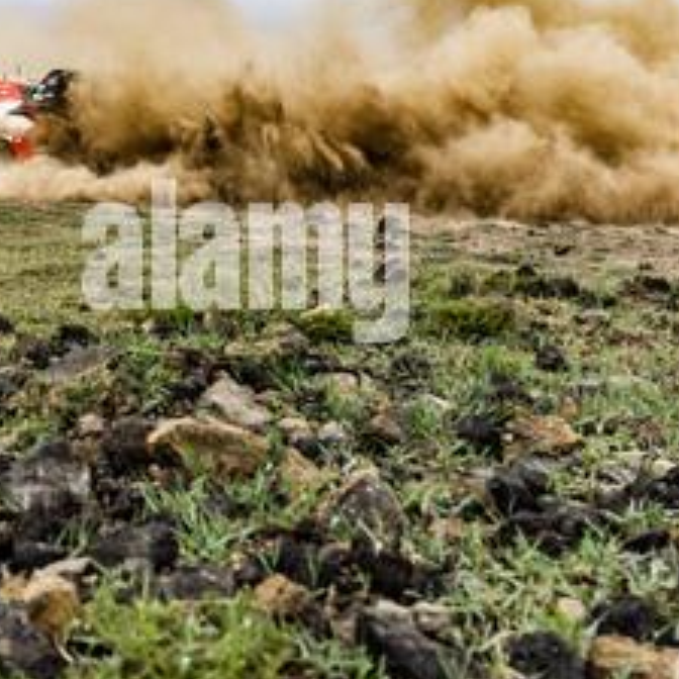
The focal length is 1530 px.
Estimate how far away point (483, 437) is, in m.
6.113
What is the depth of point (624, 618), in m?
4.281
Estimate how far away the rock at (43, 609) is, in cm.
420.3
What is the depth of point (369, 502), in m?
5.020
